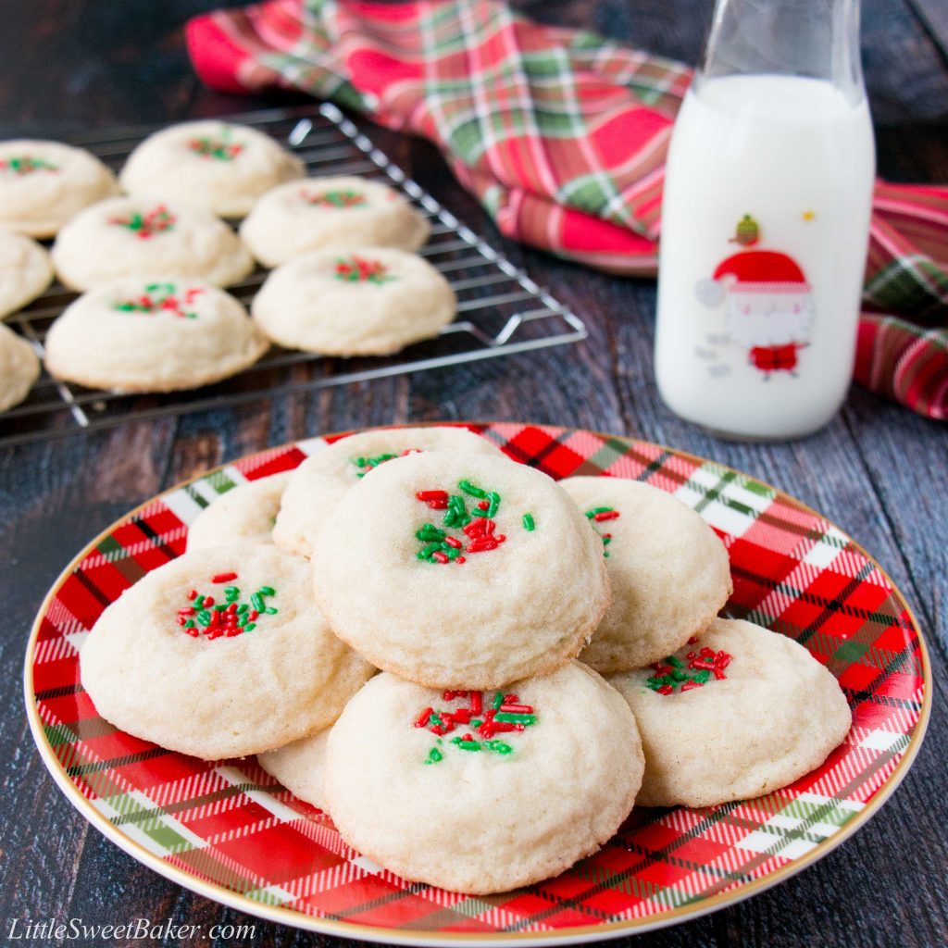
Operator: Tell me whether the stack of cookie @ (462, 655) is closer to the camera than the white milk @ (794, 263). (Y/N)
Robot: Y.
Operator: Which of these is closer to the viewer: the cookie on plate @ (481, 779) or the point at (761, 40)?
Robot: The cookie on plate @ (481, 779) is closest.
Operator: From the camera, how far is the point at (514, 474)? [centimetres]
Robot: 42.9 centimetres, roughly.
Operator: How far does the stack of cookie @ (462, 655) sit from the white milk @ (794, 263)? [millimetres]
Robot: Approximately 204 millimetres.
